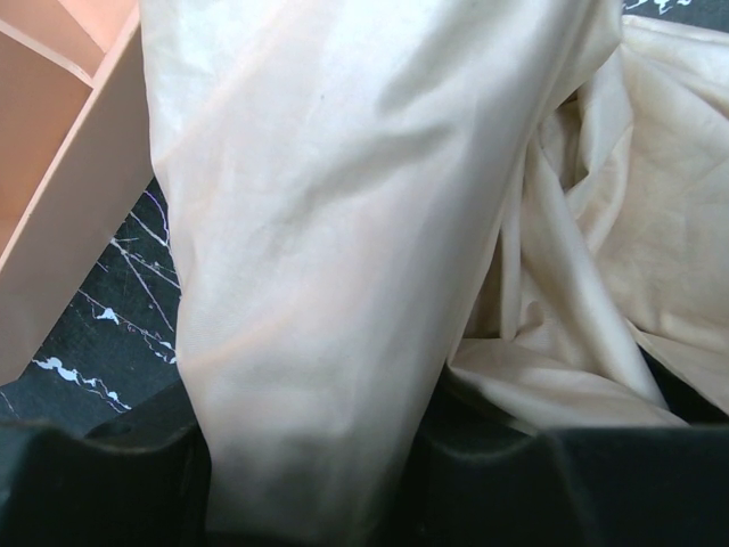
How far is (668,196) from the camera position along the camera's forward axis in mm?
110

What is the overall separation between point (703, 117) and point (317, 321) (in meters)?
0.09

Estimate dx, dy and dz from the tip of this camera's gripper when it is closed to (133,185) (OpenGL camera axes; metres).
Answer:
(-0.063, 0.050, -0.015)

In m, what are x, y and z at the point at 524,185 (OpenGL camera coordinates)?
(0.031, 0.018, -0.101)

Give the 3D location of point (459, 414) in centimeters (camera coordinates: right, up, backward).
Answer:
(1.6, -2.4, -8.5)

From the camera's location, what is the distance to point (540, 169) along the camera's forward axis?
0.10 m

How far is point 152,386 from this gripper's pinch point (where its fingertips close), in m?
0.08

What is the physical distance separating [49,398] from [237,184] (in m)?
0.20

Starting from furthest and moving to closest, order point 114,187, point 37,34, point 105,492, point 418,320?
point 114,187 → point 37,34 → point 418,320 → point 105,492

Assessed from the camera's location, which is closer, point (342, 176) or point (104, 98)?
point (342, 176)

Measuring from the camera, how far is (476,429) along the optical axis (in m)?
0.08

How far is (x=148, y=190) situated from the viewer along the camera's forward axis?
171 millimetres

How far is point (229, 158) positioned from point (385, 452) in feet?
0.15

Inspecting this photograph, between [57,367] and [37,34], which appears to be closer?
[37,34]

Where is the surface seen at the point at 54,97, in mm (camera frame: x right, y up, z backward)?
(-97, 55, -145)

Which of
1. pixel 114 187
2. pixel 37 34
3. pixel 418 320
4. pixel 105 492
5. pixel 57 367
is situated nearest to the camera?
pixel 105 492

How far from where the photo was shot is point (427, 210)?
0.204 ft

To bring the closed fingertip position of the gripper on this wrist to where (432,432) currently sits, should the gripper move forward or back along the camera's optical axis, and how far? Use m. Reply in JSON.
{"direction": "back", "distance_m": 0.075}

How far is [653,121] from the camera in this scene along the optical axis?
108 mm

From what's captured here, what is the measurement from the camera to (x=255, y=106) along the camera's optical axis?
63 mm

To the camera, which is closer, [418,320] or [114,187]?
[418,320]

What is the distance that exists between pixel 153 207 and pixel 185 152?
114 mm

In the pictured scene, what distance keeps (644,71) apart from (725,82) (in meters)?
0.02

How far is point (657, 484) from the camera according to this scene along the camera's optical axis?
33 mm

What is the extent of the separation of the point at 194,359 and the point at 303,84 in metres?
0.04

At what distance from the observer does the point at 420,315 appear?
66 millimetres

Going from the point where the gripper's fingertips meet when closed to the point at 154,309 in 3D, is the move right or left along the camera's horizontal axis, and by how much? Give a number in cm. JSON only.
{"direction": "left", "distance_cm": 6.3}
